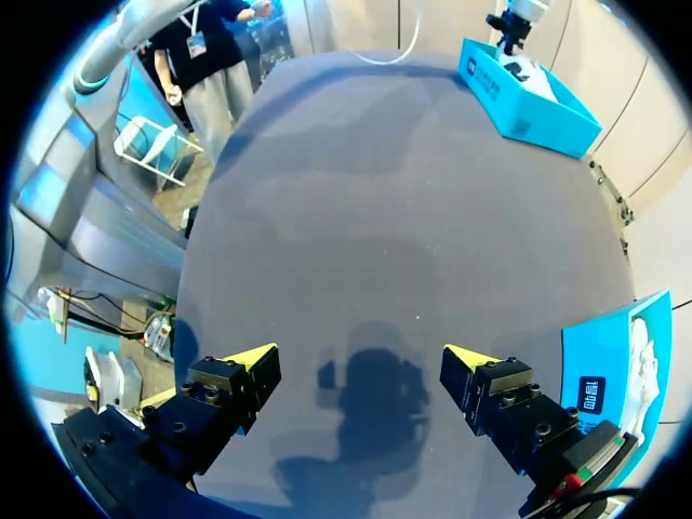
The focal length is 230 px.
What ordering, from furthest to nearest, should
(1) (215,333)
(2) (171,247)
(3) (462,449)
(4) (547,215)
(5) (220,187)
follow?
(2) (171,247), (5) (220,187), (4) (547,215), (1) (215,333), (3) (462,449)

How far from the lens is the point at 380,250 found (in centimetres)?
30.8

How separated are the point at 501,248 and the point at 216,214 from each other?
487 mm

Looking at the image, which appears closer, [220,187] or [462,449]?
[462,449]

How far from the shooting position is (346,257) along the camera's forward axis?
1.010 ft

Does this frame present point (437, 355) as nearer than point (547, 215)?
Yes

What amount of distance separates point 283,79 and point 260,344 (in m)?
0.764

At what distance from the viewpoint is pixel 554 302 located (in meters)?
0.261

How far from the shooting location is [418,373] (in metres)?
0.253

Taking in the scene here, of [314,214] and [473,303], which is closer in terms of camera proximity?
[473,303]

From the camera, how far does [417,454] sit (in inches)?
8.47

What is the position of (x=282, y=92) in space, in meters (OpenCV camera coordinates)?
(-0.226, -0.500, 0.485)

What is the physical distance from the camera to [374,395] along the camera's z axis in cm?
24.9

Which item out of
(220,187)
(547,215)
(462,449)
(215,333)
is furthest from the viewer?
(220,187)

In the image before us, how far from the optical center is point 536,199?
32.0cm

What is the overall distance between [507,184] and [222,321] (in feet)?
1.739

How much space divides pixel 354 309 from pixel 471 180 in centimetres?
28.9

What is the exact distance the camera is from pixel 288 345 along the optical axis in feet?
0.903

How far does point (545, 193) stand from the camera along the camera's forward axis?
12.73 inches

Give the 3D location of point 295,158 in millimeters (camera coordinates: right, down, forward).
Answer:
(-122, -201, 379)

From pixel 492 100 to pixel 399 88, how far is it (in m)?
0.237

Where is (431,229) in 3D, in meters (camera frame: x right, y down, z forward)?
(0.101, -0.052, 0.313)

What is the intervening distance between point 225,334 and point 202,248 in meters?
0.164
